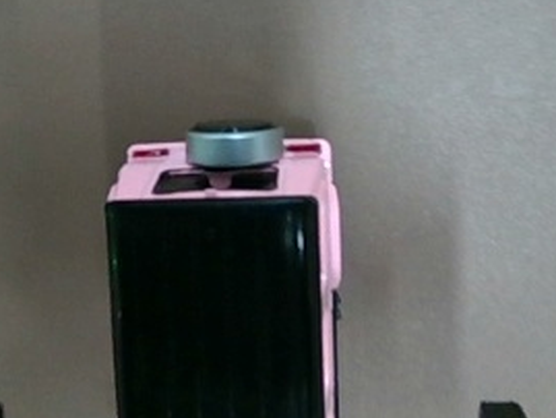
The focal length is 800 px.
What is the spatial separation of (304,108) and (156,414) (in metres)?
0.081

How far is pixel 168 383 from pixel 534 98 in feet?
0.366

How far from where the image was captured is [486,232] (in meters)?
0.207

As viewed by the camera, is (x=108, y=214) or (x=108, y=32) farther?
(x=108, y=32)

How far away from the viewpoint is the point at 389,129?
202 mm

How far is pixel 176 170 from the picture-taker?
171mm

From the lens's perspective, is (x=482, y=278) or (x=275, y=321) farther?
(x=482, y=278)

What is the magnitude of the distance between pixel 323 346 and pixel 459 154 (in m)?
0.067

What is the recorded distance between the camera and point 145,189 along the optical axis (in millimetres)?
162

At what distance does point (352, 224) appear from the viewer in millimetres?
208

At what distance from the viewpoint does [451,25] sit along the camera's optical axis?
195 millimetres

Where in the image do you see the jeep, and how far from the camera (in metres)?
[226, 373], 0.165 metres

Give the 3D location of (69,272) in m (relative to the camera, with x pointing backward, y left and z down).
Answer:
(-0.214, 0.055, 0.016)

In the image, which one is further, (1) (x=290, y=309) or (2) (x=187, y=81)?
(2) (x=187, y=81)

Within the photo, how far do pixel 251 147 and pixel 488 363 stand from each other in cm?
9.4

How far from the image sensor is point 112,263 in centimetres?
16.1

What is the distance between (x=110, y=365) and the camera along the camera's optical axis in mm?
220

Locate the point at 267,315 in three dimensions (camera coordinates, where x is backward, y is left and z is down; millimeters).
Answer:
(-161, 2, 20)
